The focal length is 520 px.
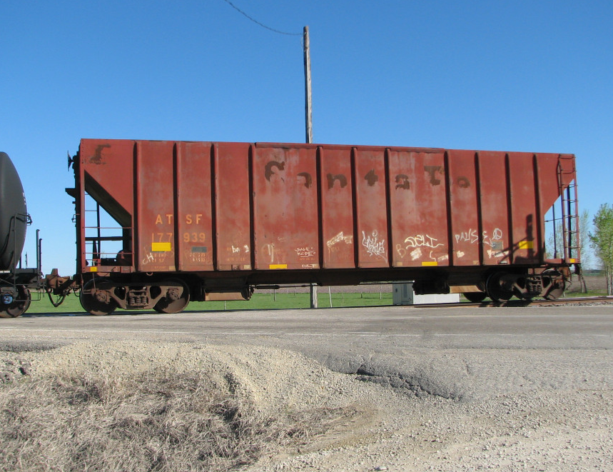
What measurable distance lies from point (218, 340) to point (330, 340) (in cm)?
167

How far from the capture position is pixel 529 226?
14068 mm

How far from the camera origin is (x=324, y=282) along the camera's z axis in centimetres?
1355

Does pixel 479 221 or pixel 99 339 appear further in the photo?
pixel 479 221

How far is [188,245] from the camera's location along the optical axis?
12.1 meters

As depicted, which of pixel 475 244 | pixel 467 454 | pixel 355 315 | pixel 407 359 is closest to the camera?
pixel 467 454

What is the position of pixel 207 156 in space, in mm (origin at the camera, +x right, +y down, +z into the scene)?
(-2391, -1908, 12374)

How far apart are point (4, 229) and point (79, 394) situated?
767cm

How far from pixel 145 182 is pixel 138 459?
8.37m

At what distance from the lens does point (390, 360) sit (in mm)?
6550

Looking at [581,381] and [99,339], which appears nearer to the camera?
[581,381]

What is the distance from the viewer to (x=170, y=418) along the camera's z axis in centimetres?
518

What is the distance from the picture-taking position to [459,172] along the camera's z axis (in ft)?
45.1

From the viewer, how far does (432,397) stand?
5.51 metres

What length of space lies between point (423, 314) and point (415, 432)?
22.2 ft

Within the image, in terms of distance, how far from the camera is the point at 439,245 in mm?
13436

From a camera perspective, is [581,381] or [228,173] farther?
[228,173]

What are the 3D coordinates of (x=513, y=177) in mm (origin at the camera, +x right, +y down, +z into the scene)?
(5565, -1575, 14039)

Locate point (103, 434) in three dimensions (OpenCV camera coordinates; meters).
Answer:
(-2.00, 1.95, 5.01)

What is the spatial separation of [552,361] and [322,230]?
23.2 ft

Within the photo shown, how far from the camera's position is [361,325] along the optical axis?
959 centimetres

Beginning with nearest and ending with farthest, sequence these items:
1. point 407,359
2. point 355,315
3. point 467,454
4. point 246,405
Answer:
point 467,454, point 246,405, point 407,359, point 355,315

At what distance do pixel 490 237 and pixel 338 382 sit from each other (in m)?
9.04
